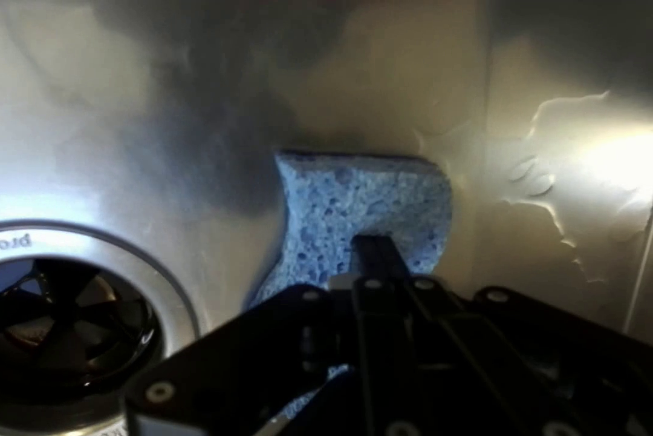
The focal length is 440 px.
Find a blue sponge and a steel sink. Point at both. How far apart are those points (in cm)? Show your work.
Blue sponge: at (335, 212), depth ~ 16.5 cm
Steel sink: at (323, 79), depth ~ 15.5 cm
Offset in the image plane ~ 4.7 cm
Depth offset = 16.5 - 15.5 = 1.0 cm
Distance = sqrt(offset in the image plane**2 + depth offset**2) = sqrt(4.7**2 + 1.0**2) = 4.8 cm
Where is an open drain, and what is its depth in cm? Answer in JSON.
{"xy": [176, 297], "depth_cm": 17.9}
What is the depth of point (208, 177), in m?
0.161
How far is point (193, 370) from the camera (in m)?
0.091
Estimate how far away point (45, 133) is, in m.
0.142
